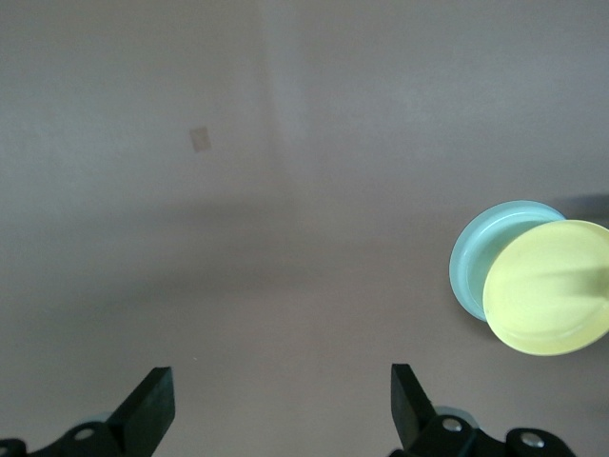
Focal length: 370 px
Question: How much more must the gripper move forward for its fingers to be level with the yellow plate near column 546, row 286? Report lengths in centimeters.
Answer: The forward offset of the yellow plate near column 546, row 286 from the gripper's fingertips along the tool axis is 28.0 centimeters.

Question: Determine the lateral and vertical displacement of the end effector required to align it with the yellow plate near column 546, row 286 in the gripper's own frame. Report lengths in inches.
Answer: To line the gripper up with the yellow plate near column 546, row 286 in its own frame, it should move 11.8 inches to the right and 1.1 inches down.

